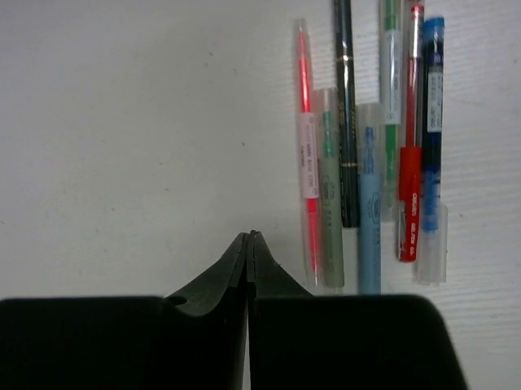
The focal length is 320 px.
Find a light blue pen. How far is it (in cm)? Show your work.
Location: (369, 150)
Edges: (360, 199), (380, 199)
Span in pixels = 380 - 360 = 20 px
Actual span ≈ 1.1 cm
Depth = focal length * actual span / span in pixels = 320 * 1.1 / 20 = 17.6 cm
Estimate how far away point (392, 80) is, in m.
0.169
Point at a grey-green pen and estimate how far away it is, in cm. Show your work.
Location: (326, 97)
Edges: (325, 89), (333, 287)
Span in pixels = sqrt((333 - 325)^2 + (287 - 89)^2) = 198 px
Actual span ≈ 11.5 cm
Depth = focal length * actual span / span in pixels = 320 * 11.5 / 198 = 18.6 cm
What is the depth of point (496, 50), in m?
0.164
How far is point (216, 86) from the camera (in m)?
0.198
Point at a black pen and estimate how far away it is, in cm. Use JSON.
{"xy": [344, 64], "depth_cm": 17.5}
